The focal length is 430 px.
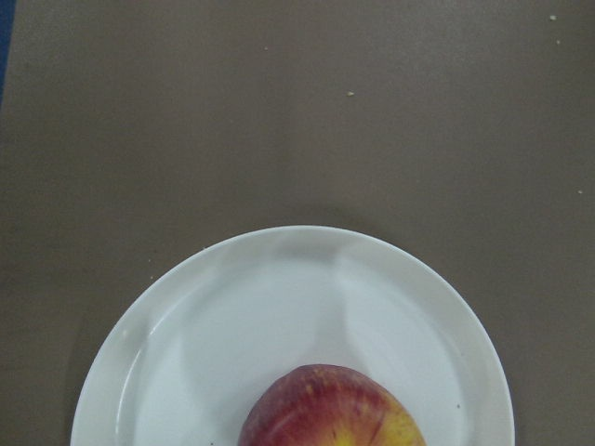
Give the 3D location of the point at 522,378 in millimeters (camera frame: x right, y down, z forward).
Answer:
(110, 75, 212)

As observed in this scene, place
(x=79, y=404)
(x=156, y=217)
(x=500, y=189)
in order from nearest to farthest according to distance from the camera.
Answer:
(x=79, y=404) < (x=156, y=217) < (x=500, y=189)

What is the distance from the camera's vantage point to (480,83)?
8.61 inches

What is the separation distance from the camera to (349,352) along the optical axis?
0.200 m

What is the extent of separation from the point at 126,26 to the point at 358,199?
134mm

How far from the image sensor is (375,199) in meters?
0.209

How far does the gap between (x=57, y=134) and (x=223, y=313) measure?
0.360 ft

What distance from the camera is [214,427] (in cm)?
19.0

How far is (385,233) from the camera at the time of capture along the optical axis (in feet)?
0.684

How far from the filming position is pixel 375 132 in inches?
8.30

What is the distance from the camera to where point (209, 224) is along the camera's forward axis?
19.9 cm

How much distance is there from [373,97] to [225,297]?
0.391ft

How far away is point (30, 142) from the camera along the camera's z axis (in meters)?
0.192

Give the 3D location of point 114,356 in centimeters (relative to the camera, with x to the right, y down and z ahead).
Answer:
(-7.5, 5.3, 17.6)

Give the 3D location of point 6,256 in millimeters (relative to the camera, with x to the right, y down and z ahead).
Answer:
(-127, 14, 188)

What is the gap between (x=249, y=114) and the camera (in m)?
0.204

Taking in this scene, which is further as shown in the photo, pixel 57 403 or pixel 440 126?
pixel 440 126

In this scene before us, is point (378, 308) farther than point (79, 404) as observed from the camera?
Yes

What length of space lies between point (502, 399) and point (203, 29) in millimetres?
218

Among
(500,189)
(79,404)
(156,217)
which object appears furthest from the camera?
(500,189)

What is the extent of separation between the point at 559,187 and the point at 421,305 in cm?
9.8

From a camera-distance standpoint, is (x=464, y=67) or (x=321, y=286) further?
(x=464, y=67)

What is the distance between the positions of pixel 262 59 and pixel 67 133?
95mm
